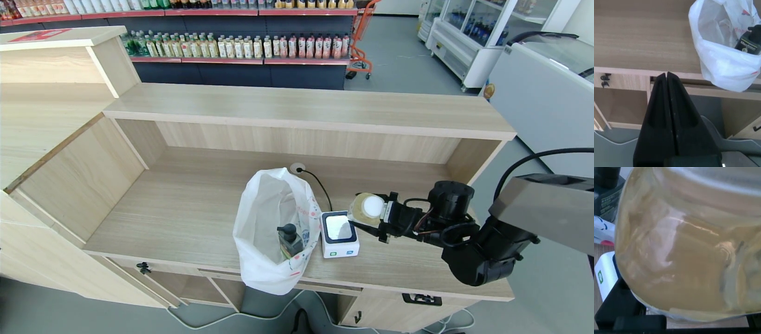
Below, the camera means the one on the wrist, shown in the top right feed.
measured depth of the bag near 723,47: 465 millimeters
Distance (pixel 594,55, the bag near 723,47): 395 millimeters
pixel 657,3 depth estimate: 741 millimeters
